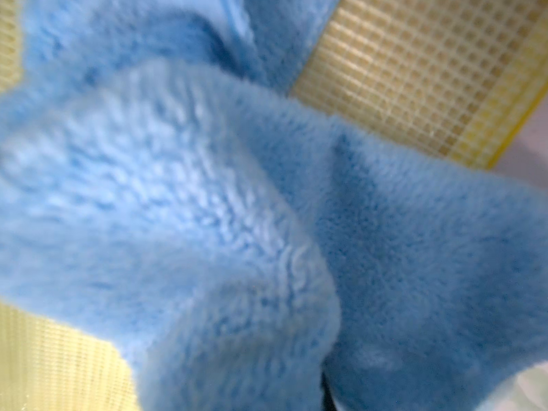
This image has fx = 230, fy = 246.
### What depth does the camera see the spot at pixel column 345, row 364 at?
3.3 inches

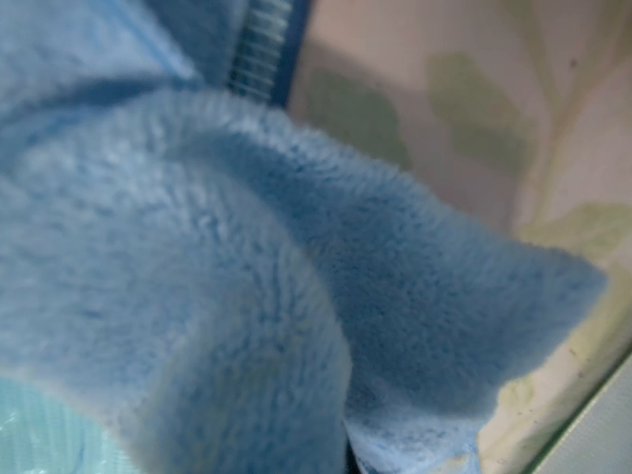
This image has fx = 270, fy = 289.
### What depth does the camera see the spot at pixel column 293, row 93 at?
2.9 inches

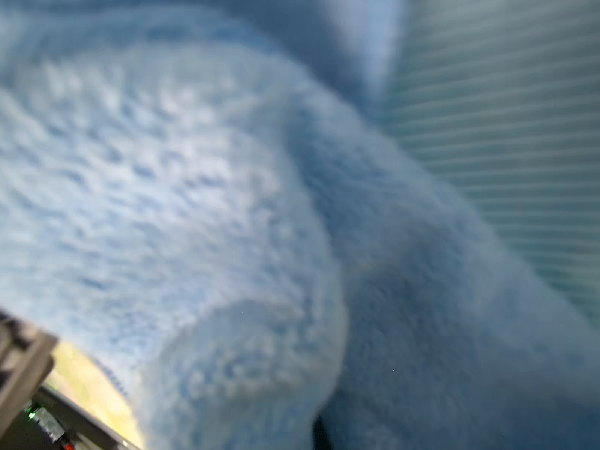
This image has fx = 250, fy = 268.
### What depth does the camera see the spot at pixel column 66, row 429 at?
8.8 inches

